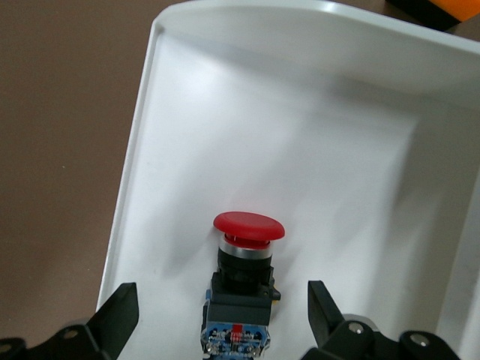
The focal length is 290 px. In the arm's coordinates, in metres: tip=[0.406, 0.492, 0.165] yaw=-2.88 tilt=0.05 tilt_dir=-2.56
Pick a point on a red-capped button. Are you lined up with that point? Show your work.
Red-capped button: at (244, 279)
Spot straight below the gripper: (222, 286)
Gap right in the picture ≈ 0.011 m
Gap up in the picture ≈ 0.013 m
Picture right, in the arm's axes = (cos(yaw), sin(yaw)) = (cos(-2.88), sin(-2.88)) = (-0.966, -0.259)
Picture up, in the arm's axes = (-sin(yaw), cos(yaw)) = (0.259, -0.966)
Move = gap right · picture right + gap up · picture up = 0.011 · (-0.966, -0.259) + 0.013 · (0.259, -0.966) = (-0.007, -0.015) m
Target = tip + move = (0.406, 0.492) + (-0.007, -0.015) = (0.399, 0.477) m
Distance to move = √((-0.007)² + (-0.015)²) = 0.017 m
Lined up (within 0.02 m)? 0.017 < 0.02, so yes
